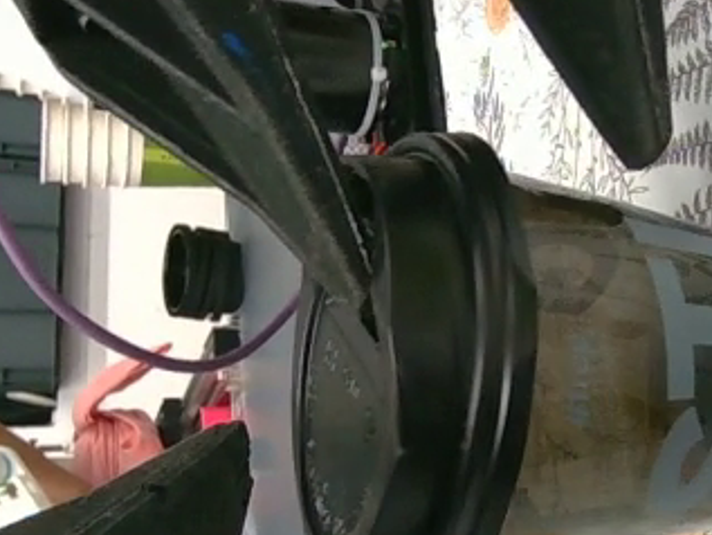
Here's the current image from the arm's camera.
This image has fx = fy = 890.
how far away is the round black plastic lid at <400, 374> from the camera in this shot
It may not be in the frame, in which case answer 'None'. 13.0 centimeters from the camera.
